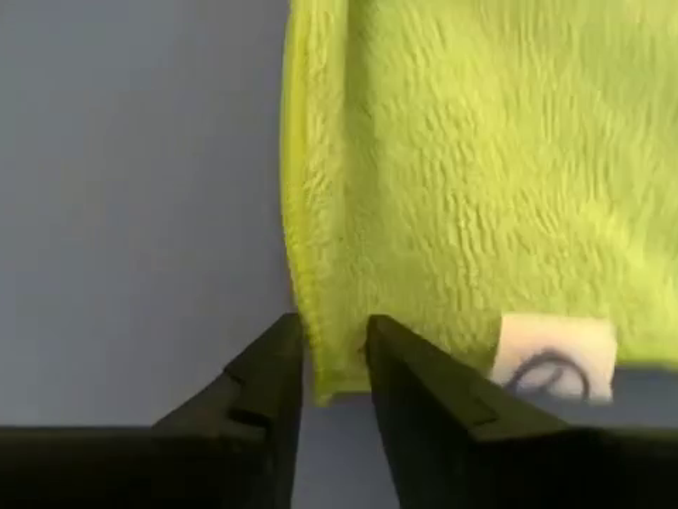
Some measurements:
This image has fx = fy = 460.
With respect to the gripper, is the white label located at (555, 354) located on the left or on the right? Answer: Right
